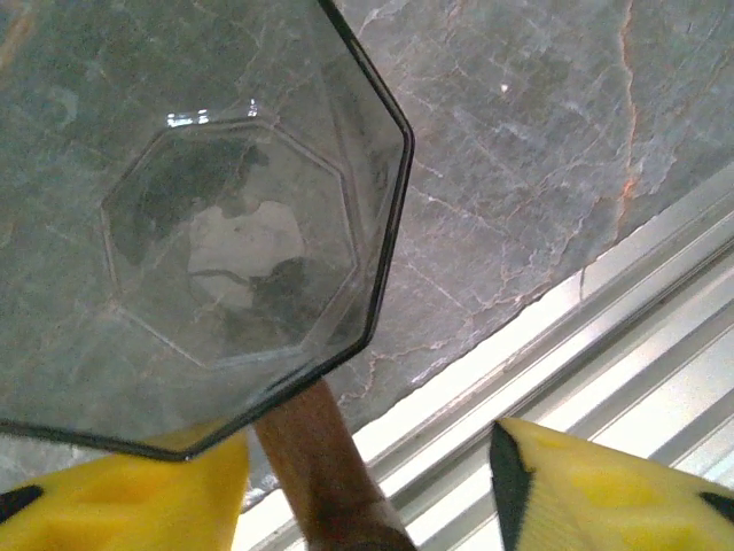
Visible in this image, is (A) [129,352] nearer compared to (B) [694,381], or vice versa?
(A) [129,352]

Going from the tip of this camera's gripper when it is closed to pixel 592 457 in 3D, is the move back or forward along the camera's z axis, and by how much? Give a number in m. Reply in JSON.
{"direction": "back", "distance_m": 0.021}

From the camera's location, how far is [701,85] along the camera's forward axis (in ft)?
0.599

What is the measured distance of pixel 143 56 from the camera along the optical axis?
0.156 m

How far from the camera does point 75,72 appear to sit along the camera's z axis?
6.04 inches

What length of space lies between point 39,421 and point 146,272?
6.1cm

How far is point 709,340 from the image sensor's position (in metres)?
0.181

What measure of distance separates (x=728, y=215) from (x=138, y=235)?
229mm

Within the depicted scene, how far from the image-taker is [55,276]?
152 mm

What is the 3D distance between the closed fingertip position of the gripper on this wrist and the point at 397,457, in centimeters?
7.9

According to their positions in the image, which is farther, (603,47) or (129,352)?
(603,47)

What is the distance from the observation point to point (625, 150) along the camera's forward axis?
0.178m

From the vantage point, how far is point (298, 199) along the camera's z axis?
0.532 feet

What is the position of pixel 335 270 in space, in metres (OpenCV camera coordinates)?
(-0.009, -0.002, 0.163)

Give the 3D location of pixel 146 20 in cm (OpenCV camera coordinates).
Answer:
(-7.5, -9.0, 15.7)

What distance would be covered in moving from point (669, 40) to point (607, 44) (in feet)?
0.089

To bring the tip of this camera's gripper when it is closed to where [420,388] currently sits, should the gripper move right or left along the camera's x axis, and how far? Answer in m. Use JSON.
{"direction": "right", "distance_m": 0.021}

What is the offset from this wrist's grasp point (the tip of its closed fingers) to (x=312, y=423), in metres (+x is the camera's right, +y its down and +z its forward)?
(-0.011, -0.006, -0.006)

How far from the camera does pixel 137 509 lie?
0.200 ft

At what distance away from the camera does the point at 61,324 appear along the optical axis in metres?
0.152

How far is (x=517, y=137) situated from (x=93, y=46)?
15.6cm

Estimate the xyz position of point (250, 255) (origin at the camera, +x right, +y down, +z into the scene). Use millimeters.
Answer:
(-39, -8, 160)

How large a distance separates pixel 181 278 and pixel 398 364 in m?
0.083

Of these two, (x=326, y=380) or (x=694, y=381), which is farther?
(x=694, y=381)

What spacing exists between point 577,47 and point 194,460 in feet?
0.638
